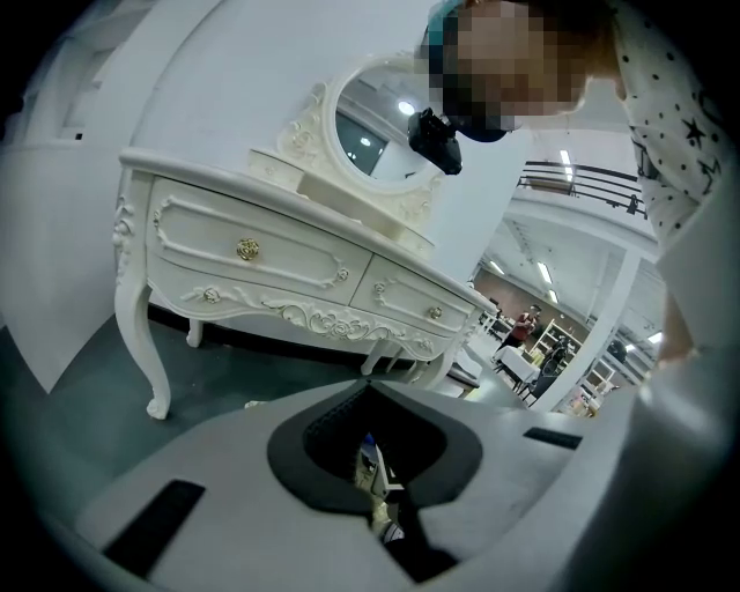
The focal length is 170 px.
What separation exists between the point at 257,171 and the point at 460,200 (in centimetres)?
85.9

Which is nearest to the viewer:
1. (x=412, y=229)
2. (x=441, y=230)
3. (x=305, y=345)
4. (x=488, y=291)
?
(x=412, y=229)

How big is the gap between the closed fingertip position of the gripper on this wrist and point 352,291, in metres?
0.24

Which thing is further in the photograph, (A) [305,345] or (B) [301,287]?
(A) [305,345]

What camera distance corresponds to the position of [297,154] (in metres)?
0.45

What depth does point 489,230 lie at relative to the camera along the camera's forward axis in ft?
3.03

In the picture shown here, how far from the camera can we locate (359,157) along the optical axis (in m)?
0.55

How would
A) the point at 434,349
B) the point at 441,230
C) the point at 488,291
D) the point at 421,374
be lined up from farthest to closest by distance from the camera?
the point at 488,291 → the point at 441,230 → the point at 421,374 → the point at 434,349

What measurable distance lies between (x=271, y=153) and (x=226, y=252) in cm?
35.4

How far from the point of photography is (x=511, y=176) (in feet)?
2.58

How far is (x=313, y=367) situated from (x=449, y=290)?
83.0 cm

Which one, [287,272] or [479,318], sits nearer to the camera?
[287,272]

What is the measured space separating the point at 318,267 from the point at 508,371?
3335mm

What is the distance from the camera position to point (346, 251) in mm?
294

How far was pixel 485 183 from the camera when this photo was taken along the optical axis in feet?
2.44

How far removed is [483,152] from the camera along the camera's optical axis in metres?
0.65

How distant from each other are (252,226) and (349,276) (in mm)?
182

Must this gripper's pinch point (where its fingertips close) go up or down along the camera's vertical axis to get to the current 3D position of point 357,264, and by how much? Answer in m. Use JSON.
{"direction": "up", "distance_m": 0.113}

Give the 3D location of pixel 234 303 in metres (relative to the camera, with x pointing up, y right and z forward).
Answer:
(-0.012, -0.228, 0.254)

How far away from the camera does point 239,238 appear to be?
210 mm

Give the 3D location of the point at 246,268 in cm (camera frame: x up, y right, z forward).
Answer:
(4.3, -18.9, 23.8)

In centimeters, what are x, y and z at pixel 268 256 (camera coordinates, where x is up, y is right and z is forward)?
(6.3, -15.3, 24.4)

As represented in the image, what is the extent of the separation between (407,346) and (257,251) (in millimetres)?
403

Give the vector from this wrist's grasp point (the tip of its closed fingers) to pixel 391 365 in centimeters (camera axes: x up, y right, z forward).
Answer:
(-42.4, 14.9, 103.5)

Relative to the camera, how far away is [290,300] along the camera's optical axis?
0.30 m

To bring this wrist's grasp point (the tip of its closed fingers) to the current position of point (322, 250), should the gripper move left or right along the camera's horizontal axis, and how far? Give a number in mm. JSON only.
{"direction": "left", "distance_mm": 85}

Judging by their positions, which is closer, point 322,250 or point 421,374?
point 322,250
